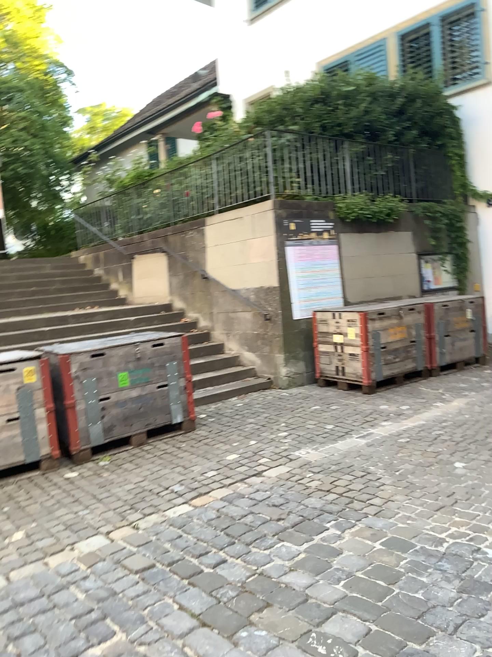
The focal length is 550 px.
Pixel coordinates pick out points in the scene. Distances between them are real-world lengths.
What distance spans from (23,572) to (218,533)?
105cm

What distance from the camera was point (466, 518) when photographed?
2844mm

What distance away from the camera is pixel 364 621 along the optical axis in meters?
2.11

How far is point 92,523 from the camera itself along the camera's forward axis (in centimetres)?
344

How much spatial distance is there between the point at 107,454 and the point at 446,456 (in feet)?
9.19

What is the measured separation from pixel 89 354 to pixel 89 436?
0.71 m

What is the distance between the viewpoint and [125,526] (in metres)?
3.33

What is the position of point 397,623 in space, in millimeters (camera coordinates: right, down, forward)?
(577, 1144, 2066)

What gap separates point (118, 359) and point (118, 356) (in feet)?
0.08

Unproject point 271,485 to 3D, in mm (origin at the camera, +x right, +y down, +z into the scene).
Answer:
(183, 1118, 3730)

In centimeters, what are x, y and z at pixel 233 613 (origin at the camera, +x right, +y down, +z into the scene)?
(-5, 122, 227)

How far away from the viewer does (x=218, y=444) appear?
482 cm

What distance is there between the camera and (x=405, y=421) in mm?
4883

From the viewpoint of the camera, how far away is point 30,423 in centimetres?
441

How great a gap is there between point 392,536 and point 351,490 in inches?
28.1

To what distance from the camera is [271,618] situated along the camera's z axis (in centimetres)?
220

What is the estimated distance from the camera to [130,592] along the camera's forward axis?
255cm
